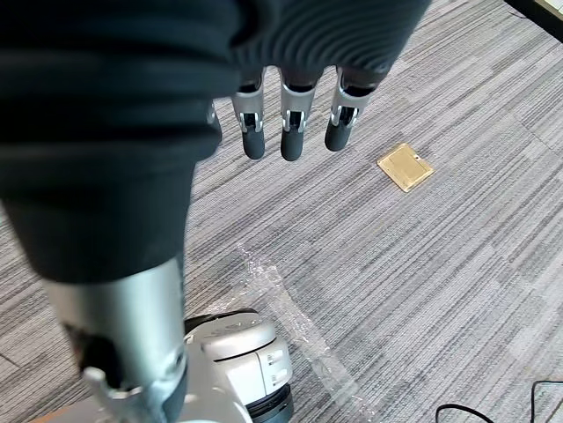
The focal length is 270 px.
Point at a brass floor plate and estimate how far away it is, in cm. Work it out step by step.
Pixel: (403, 166)
Endpoints: (390, 151), (420, 181)
Size in pixels = √((420 - 390)² + (181 - 151)²) = 42 px
True size ≈ 12.1 cm
Depth = focal length · true size / size in pixels = 270 · 12.1 / 42 = 77.8 cm
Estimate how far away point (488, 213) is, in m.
0.750
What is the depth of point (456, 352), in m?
0.625
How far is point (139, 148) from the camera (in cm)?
6.2
